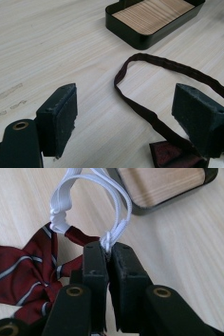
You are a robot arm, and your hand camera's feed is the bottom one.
A string stretched from pixel (11, 236) to pixel (84, 190) would measure 0.100 metres.
The depth at pixel (88, 260) is 0.087 metres.
Comparing pixel (11, 236) and pixel (88, 284), the smaller distance from the camera belongs to pixel (88, 284).
Pixel (140, 310) is at a depth of 0.078 metres.
